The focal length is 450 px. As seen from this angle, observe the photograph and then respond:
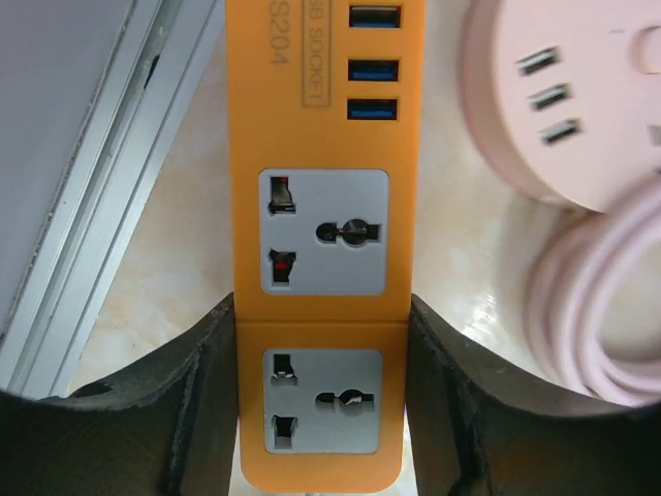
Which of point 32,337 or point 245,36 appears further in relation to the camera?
point 32,337

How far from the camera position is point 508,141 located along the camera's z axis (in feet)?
0.480

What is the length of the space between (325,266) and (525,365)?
4.81 inches

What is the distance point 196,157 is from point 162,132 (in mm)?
26

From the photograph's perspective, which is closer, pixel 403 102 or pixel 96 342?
pixel 403 102

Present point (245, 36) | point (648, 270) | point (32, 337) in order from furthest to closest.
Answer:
point (32, 337) > point (648, 270) > point (245, 36)

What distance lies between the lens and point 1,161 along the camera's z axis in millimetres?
155

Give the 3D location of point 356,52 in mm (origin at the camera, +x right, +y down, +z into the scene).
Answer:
(6, -47, 106)

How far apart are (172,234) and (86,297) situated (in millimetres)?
74

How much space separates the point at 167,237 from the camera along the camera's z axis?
17.2 centimetres

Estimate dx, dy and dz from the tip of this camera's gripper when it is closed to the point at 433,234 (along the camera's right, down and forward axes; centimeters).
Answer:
(4.3, -2.5, 2.9)

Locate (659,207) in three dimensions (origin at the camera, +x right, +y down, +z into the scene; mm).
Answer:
(106, -13, 144)

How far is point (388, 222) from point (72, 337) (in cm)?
18.0

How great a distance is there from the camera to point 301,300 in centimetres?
12.0

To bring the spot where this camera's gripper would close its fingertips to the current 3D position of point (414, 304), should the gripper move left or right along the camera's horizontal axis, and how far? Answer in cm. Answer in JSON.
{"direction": "right", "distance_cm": 2.7}

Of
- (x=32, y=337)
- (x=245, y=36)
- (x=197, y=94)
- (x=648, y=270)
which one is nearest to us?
(x=245, y=36)

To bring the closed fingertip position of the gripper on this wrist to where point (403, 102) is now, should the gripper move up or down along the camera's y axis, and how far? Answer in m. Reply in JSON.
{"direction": "up", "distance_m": 0.055}

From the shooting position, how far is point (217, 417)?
0.342ft

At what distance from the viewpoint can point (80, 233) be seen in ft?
0.668

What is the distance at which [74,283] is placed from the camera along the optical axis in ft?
0.688

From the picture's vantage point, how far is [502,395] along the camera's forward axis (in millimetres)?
70

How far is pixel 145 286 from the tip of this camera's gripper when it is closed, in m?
0.076

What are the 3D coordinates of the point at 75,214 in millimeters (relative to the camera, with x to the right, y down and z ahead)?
(-117, -15, 201)

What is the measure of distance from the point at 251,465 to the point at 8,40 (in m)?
0.148

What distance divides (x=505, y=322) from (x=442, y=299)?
0.097 feet

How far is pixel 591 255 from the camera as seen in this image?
150 millimetres

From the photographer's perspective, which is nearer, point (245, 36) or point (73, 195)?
point (245, 36)
